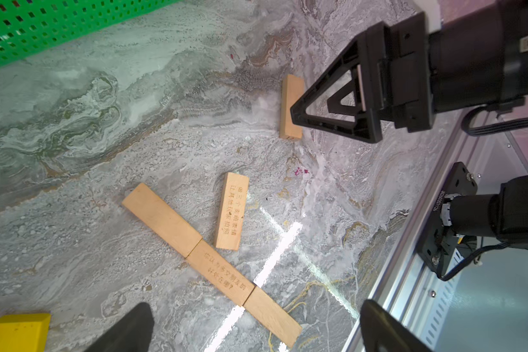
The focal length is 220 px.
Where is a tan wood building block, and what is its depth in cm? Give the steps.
Location: (230, 219)
Edges: (226, 248), (237, 174)
Apparent size = √((237 − 226)² + (248 − 174)²) = 75 px
Physical size ≈ 7.4 cm
Distance from the camera = focal length × physical size ÷ apparent size = 220 × 7.4 ÷ 75 = 21.7 cm
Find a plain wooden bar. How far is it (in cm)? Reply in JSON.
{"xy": [262, 307], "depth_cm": 23.0}
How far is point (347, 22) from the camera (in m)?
0.336
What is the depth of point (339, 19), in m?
0.330
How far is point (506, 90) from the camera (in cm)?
12.7
